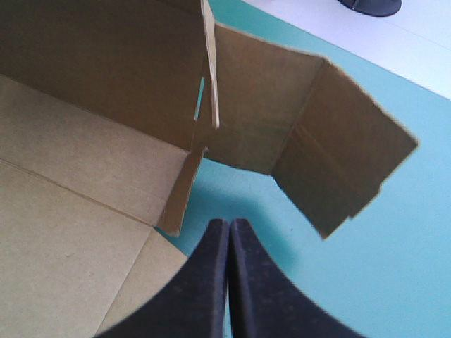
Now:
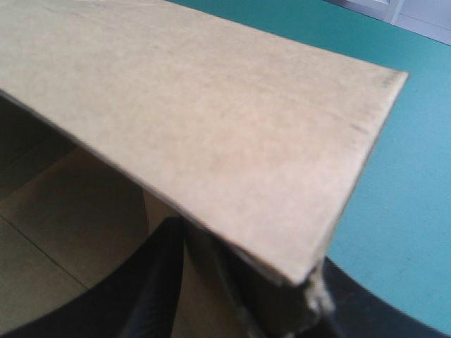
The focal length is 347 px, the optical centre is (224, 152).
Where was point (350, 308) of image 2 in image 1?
on the gripper
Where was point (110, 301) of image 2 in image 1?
on the gripper
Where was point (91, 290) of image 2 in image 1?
on the gripper
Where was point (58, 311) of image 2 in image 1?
on the gripper
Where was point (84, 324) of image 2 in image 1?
on the gripper
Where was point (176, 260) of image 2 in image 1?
on the gripper
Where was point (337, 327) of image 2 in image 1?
on the gripper
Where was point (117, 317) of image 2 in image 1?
on the gripper
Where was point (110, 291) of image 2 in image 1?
on the gripper
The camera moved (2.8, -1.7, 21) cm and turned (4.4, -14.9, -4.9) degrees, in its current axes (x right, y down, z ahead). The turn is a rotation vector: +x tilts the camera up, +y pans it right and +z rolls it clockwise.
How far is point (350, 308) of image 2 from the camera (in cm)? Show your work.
Match in image 1: it moves with the camera, so can't triangulate
Depth by eye ≈ 7.0 cm
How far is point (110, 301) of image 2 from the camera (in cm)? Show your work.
Match in image 1: it moves with the camera, so can't triangulate
Depth by eye ≈ 7.1 cm
